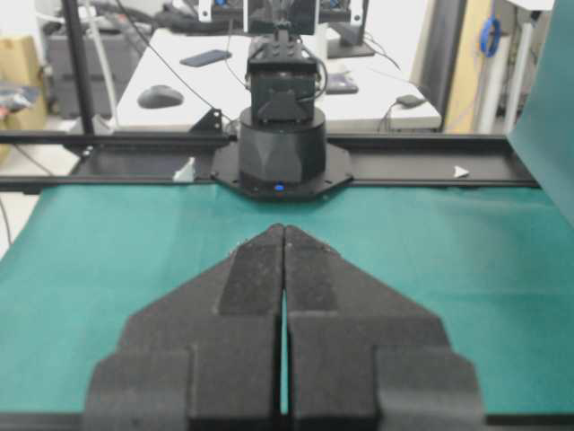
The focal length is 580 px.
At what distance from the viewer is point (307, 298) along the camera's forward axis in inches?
4.25

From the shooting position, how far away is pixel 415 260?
0.66 meters

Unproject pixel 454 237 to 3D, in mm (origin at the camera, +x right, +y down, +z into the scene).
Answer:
(208, 16, 709)

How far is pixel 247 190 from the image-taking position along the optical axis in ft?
2.53

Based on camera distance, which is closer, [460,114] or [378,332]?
[378,332]

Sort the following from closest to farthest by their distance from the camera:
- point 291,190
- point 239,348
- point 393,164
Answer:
point 239,348, point 291,190, point 393,164

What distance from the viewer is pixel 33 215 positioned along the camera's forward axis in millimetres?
737

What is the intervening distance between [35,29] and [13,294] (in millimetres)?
3053

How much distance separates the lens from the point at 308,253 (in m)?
0.13

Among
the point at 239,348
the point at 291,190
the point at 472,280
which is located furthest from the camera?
the point at 291,190

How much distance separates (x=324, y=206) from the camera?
2.525 ft

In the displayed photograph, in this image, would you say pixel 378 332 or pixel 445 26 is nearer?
pixel 378 332

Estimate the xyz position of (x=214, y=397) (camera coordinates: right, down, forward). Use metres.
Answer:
(-0.009, 0.023, 0.078)

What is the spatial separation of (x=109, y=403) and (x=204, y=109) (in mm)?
1084

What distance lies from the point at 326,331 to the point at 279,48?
67.3 cm

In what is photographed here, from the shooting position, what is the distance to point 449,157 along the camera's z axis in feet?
3.01

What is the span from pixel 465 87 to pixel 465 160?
146.6 cm

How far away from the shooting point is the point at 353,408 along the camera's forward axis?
0.257 ft

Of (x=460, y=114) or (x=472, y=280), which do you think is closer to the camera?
(x=472, y=280)

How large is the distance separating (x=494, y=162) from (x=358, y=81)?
53.5 centimetres

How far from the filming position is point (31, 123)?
3.04 meters

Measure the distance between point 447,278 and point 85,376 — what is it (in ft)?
1.25

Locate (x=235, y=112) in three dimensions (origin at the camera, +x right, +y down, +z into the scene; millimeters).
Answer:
(-90, -208, 1089)
